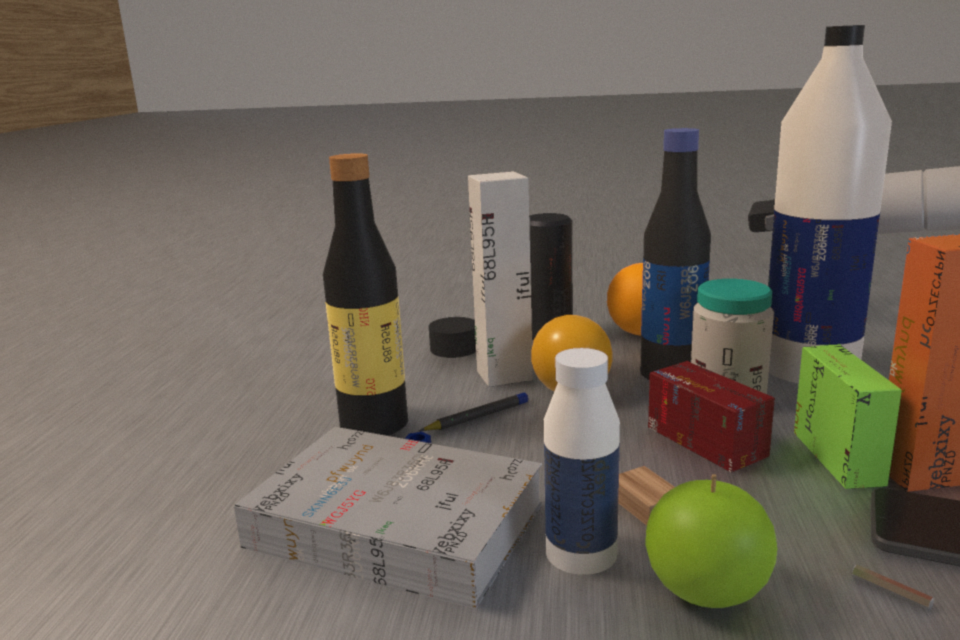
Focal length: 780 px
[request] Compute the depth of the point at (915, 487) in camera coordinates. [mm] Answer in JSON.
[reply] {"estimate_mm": 543}
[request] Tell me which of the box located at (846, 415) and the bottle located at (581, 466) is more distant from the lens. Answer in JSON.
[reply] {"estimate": "box"}
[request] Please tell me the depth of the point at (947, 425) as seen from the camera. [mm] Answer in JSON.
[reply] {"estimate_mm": 530}
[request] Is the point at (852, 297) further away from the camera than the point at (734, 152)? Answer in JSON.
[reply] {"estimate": false}
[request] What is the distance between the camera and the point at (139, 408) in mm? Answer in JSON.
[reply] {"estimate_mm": 732}
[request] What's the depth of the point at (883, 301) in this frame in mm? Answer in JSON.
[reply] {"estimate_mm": 931}
